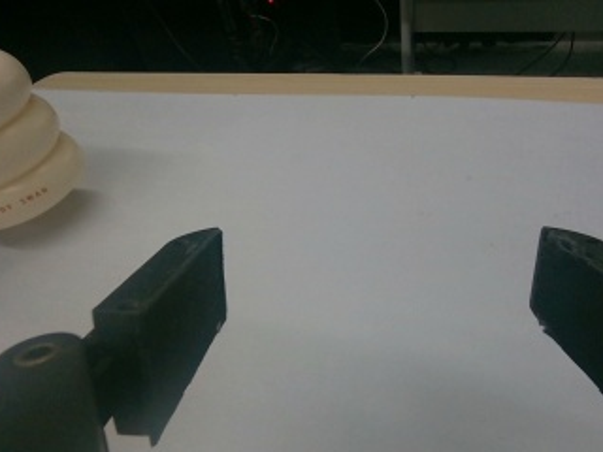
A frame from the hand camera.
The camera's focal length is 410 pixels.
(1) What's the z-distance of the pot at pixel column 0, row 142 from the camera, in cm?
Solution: 27.2
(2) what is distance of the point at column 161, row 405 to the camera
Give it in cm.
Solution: 7.2
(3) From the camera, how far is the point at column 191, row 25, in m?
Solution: 1.473
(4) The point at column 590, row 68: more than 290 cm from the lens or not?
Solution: nope
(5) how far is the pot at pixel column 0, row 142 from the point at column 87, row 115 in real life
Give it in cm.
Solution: 23.9
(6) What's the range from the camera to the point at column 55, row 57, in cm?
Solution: 136.3
